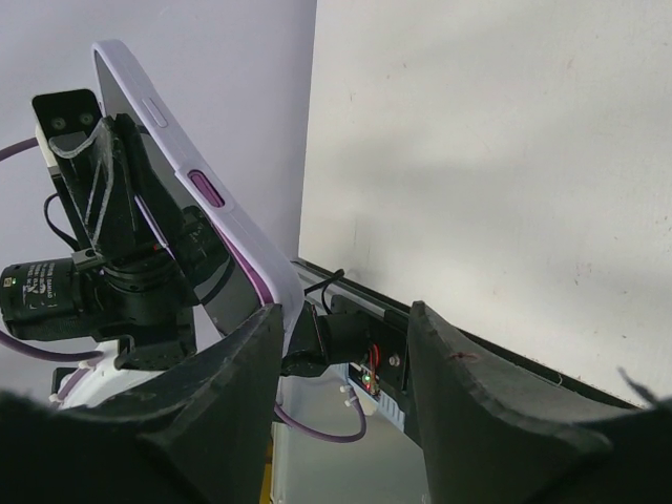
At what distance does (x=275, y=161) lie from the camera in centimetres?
81.0

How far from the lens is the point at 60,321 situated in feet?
1.08

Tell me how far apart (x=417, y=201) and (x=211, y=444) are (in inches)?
17.63

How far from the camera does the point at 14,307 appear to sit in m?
0.32

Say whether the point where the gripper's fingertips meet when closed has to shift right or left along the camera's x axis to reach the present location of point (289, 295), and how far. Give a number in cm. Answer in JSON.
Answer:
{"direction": "left", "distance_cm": 2.5}

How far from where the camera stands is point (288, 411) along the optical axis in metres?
0.83

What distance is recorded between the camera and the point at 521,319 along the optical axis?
0.36 m

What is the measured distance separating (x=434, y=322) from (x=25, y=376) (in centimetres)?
78.9

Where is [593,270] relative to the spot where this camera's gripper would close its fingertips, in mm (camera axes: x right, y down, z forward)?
(175, -7, 158)

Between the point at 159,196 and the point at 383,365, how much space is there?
365 millimetres

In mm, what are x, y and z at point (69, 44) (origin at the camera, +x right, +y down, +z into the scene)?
(-379, -295, 655)

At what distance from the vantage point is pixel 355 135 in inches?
24.83

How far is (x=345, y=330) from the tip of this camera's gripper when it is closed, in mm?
427

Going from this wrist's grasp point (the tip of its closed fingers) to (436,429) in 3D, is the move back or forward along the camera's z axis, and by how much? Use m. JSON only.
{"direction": "back", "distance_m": 0.048}

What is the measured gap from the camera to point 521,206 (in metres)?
0.37

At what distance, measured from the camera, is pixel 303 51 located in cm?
79.4

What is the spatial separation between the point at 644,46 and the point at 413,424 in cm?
39.3

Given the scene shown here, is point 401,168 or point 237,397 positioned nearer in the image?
point 237,397

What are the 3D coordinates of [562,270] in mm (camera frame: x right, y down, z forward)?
(168, 14, 329)

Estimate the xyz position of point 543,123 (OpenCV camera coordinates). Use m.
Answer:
(0.162, -0.100, 0.348)

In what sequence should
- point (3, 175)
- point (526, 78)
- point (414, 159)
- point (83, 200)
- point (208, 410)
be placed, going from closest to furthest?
point (208, 410), point (83, 200), point (526, 78), point (414, 159), point (3, 175)

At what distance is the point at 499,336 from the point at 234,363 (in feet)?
1.10

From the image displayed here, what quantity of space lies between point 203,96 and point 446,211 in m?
0.49

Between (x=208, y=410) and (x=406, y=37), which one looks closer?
(x=208, y=410)

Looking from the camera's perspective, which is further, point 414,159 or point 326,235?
point 326,235

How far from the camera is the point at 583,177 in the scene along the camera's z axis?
316mm

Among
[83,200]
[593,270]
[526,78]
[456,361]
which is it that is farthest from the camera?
[526,78]
